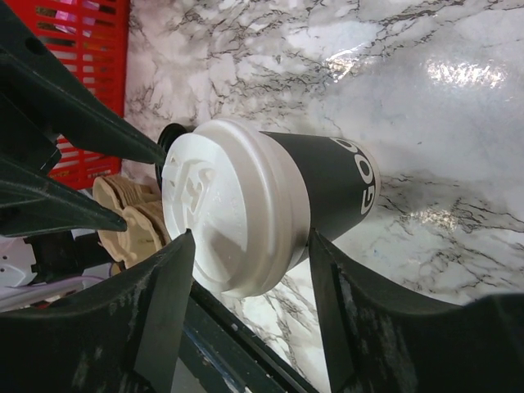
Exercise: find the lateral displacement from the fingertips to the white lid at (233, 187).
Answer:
left by 7 millimetres
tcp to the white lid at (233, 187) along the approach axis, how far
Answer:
~8 millimetres
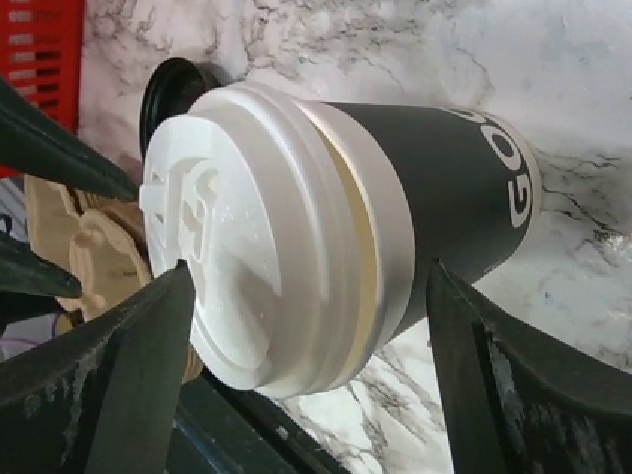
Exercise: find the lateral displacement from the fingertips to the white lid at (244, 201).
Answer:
left by 14 millimetres
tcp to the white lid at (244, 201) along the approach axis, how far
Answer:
~7 millimetres
